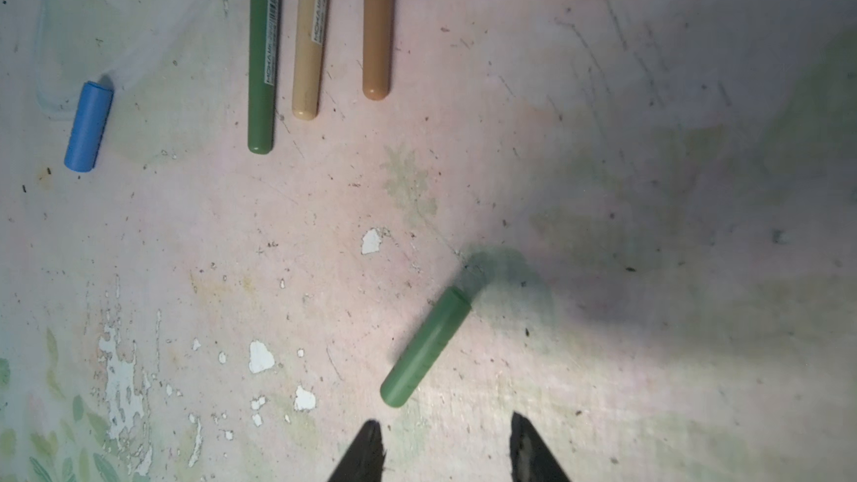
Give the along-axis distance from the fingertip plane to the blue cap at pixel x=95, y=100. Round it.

6 inches.

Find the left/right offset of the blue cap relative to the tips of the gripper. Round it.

Left 8 inches.

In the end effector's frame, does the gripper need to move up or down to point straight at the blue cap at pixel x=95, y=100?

Up.

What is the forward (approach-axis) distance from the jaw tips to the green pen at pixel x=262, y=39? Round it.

5 inches.

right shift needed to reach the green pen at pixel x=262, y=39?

Nope.

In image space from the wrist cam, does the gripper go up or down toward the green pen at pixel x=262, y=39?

Up.

